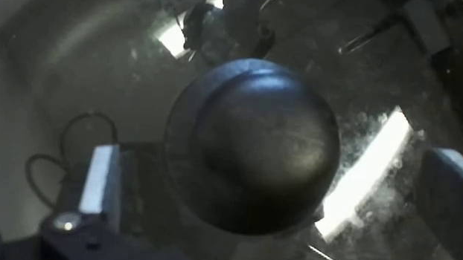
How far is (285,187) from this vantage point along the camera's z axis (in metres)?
0.18

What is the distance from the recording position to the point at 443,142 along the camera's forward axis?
22.8 cm

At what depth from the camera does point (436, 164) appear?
6.27 inches

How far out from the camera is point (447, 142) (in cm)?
22.8

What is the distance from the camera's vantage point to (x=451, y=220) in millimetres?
152

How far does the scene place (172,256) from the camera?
9.7 centimetres

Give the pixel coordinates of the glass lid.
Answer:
(224, 47)

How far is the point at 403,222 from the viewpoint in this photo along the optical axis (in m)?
0.21

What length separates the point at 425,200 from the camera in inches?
6.55
